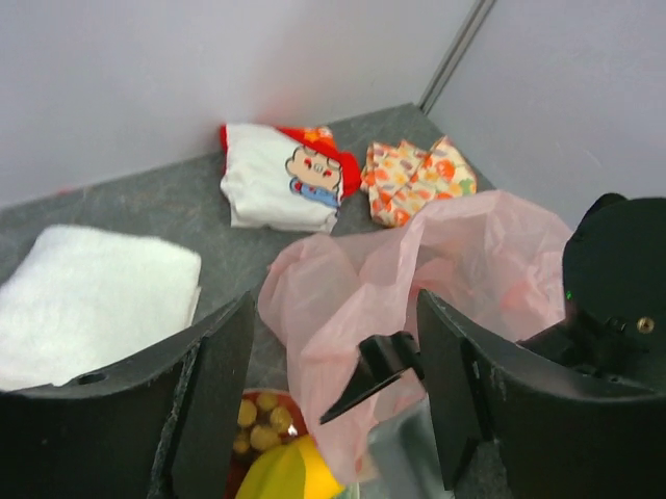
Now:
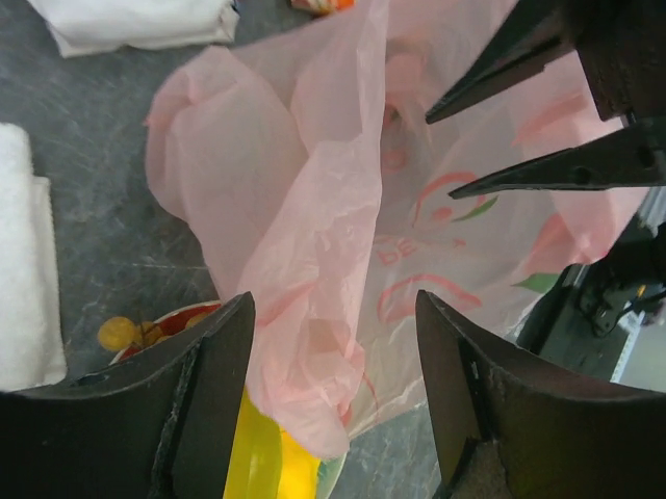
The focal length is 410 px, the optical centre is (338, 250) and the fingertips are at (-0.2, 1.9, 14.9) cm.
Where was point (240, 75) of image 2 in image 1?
[333, 249]
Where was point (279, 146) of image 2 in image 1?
[348, 292]
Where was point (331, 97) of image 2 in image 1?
[385, 266]
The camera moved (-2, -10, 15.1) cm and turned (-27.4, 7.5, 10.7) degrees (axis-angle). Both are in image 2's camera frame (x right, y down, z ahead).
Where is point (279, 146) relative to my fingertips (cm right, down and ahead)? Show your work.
In image 1: (348, 292)
Lens distortion: small
Corrected for the turn = (348, 292) rotated by (27.4, -7.5, -10.7) degrees = (281, 91)
Shift in y = 91 - 146 = -55 px
Pixels from centre = 91 - 250 = -159 px
Depth = (focal length × move down - pixels from centre × move ahead) / shift = (410 × (-10) - (-159) × 15.1) / (-55) = (-4100 - (-2400.9)) / (-55) = -1699.1 / (-55) = 30.9 cm
Right of the camera ≈ -4.5 cm
Down from the camera ≈ -8.0 cm
Offset = (right, down, depth) - fingertips = (-4.5, -8.0, 30.9) - (-0.2, 1.9, 14.9) = (-4.3, -9.9, 16.0) cm
Would the fingertips close on that exact spot? no
